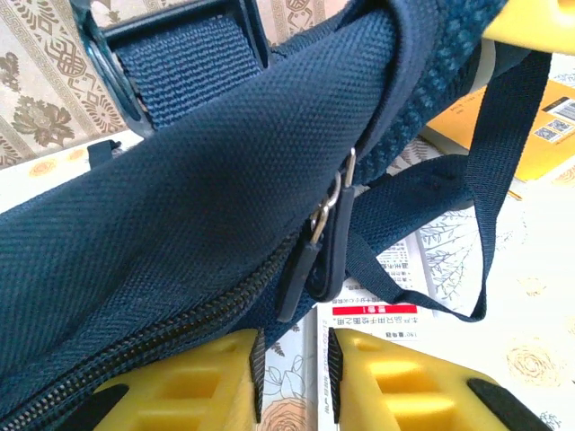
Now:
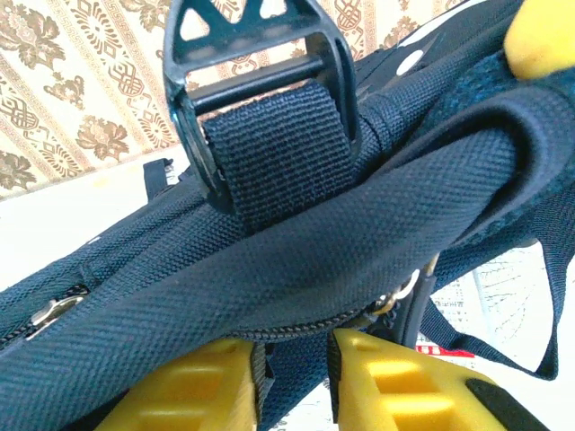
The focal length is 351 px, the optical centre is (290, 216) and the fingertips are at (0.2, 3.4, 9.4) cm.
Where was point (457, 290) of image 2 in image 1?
[402, 253]
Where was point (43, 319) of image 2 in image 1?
out of view
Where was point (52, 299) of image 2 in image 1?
out of view
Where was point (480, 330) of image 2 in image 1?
[422, 288]
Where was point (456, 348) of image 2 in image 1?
[399, 301]
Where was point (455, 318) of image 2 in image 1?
[399, 278]
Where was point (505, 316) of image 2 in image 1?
[445, 274]
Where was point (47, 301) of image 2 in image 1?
out of view
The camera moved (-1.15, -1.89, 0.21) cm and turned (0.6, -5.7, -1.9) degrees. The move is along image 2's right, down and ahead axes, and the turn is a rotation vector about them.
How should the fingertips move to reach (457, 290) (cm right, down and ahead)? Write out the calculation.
Same point in image 1: (402, 253)
Lens distortion: small
Without the rotation = (402, 253) rotated by (-0.6, 5.7, 1.9) degrees = (441, 263)
Disparity in y = 263 - 290 = -27 px
Pixels from centre = 263 - 216 = 47 px
Depth = (focal length × move down - pixels from centre × move ahead) / disparity = (351 × (-1.89) - 47 × 0.21) / (-27) = (-663.39 - 9.87) / (-27) = -673.26 / (-27) = 24.9 cm
Right of the camera ≈ 12.0 cm
Down from the camera ≈ 5.3 cm
Offset = (right, down, depth) - fingertips = (12.0, 5.3, 24.9) - (0.2, 3.4, 9.4) = (11.8, 1.9, 15.5) cm
Would closing now pinch that exact spot? no
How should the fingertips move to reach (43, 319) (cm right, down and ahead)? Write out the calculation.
Same point in image 1: out of view, so can't triangulate
Depth by eye ≈ 8.4 cm
Right of the camera = (x - centre x) × depth / focal length = (43 - 290) × 8.4 / 351 = -5.9 cm
Down from the camera = (y - centre y) × depth / focal length = (319 - 216) × 8.4 / 351 = 2.5 cm
Offset = (right, down, depth) - fingertips = (-5.9, 2.5, 8.4) - (0.2, 3.4, 9.4) = (-6.1, -0.9, -1.0) cm
Would closing now pinch that exact spot? no
